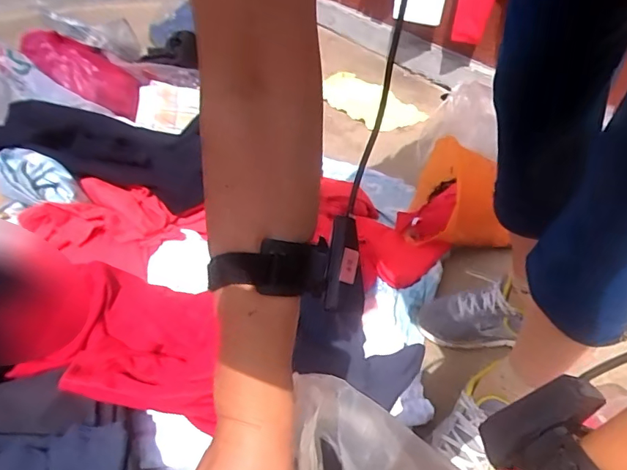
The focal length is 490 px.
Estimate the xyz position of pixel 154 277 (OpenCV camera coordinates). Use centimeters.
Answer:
(-27.9, 7.4, 85.3)

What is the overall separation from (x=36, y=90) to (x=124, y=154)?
18.57 inches

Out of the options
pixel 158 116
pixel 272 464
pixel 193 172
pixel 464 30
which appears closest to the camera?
pixel 272 464

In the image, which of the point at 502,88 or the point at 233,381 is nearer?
the point at 233,381

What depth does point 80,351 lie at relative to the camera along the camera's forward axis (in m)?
0.685

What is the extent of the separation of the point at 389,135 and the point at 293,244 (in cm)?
124.5

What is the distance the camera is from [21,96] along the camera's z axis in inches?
50.97

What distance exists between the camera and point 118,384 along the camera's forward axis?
60.9 centimetres

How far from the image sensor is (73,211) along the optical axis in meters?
0.836

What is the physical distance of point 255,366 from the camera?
12.02 inches

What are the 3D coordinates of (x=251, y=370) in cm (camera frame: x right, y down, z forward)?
(-3.9, 8.5, 30.5)

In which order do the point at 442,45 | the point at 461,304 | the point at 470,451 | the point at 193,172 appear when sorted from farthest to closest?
1. the point at 442,45
2. the point at 193,172
3. the point at 461,304
4. the point at 470,451

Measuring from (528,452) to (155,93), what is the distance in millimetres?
1285

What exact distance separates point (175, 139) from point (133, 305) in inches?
20.64

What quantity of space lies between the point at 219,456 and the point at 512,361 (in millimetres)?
437

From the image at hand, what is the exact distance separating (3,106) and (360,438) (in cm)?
131.4

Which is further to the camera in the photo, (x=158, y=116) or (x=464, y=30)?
(x=464, y=30)

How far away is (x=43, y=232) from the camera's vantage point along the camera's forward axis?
0.816 meters

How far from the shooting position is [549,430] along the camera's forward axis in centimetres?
27.1

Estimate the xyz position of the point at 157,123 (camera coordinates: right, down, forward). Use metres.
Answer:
(-0.409, -0.292, 1.275)

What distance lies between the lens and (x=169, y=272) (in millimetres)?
885

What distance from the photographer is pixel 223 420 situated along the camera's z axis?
308 millimetres
